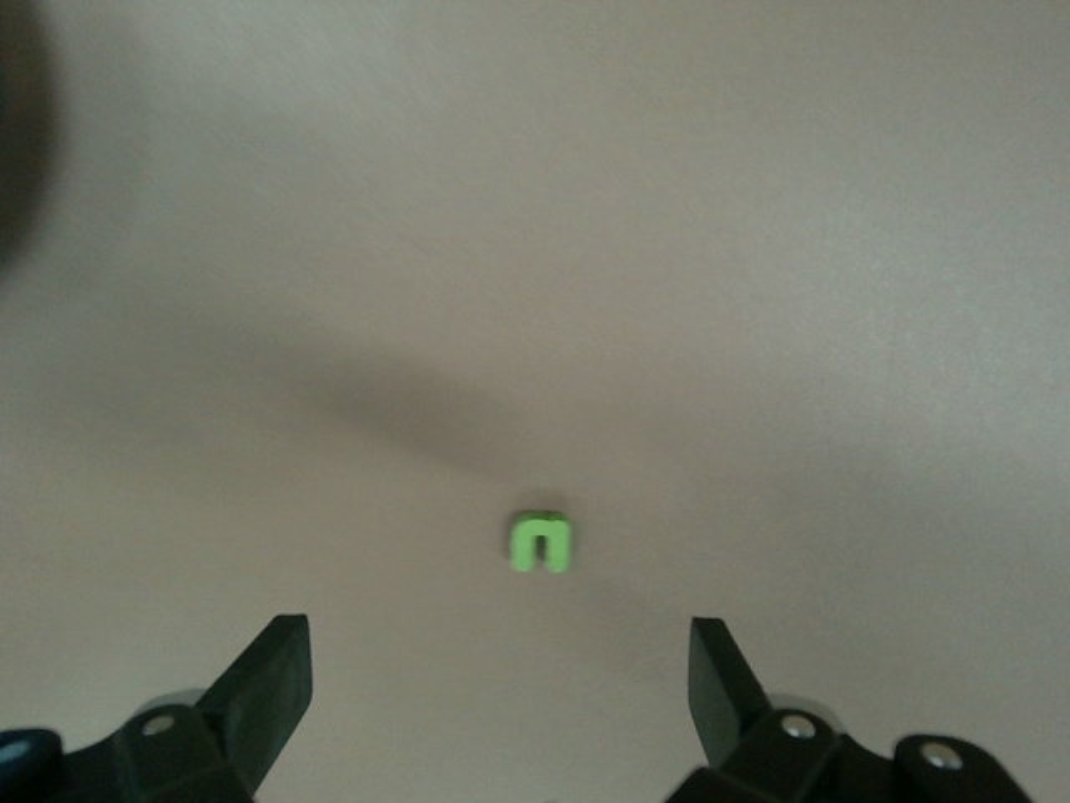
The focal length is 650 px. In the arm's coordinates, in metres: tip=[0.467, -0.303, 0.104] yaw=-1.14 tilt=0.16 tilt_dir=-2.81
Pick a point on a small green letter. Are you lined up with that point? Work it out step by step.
Small green letter: pixel (547, 526)
Where the gripper would land: (519, 493)
Offset right in the picture ≈ 0.011 m
Offset up in the picture ≈ -0.012 m
Picture right, in the arm's axes = (cos(yaw), sin(yaw)) = (cos(-1.14), sin(-1.14)) = (0.418, -0.909)
Picture up, in the arm's axes = (-sin(yaw), cos(yaw)) = (0.909, 0.418)
Move = offset right × picture right + offset up × picture up = 0.011 × (0.418, -0.909) + (-0.012) × (0.909, 0.418) = (-0.006, -0.015) m
Goal = tip + move = (0.467, -0.303) + (-0.006, -0.015) = (0.461, -0.318) m
Distance to move = √((-0.006)² + (-0.015)²) = 0.016 m
Lined up (within 0.02 m)? 0.016 < 0.02, so yes
